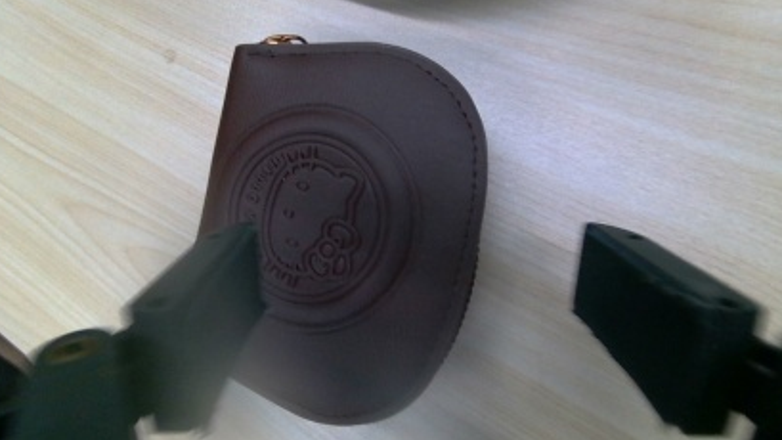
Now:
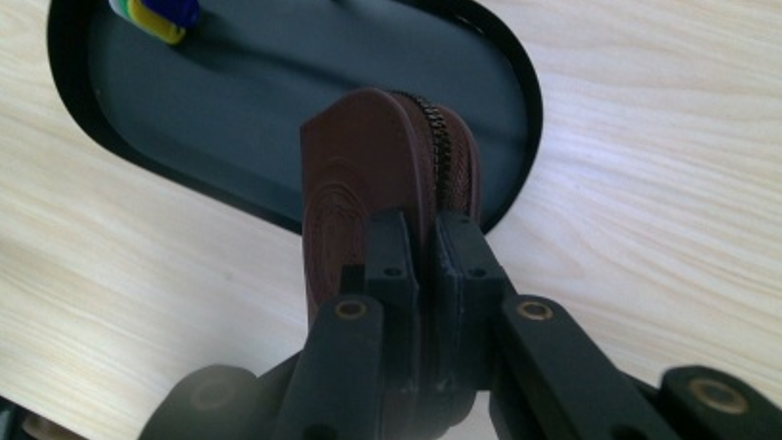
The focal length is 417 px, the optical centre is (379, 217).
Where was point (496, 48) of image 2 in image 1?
out of view
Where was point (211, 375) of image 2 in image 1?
on the gripper
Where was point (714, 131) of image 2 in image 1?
out of view
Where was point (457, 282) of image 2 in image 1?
on the gripper
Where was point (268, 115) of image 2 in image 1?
out of view
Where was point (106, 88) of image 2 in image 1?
out of view
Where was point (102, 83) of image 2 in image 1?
out of view
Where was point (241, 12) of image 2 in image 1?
out of view
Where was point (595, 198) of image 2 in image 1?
out of view
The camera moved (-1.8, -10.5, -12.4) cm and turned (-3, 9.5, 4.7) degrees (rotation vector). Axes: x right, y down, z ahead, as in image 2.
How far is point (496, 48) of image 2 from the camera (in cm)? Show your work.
Match in image 1: out of view, so can't triangulate
Depth by eye ≈ 24.0 cm
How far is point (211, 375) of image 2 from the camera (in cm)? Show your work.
Match in image 1: it moves with the camera, so can't triangulate
Depth by eye ≈ 6.0 cm
